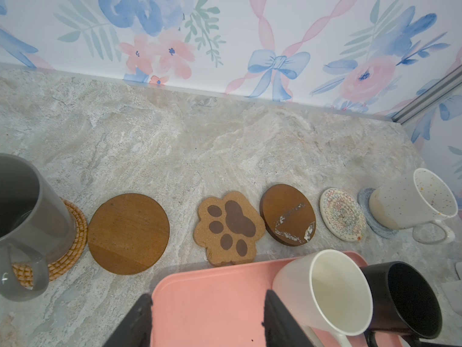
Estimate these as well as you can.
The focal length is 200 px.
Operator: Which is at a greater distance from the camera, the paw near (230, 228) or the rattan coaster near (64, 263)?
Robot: The paw.
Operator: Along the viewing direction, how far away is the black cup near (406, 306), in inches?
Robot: 11.0 in.
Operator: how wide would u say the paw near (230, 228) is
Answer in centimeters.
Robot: 12.0 cm.
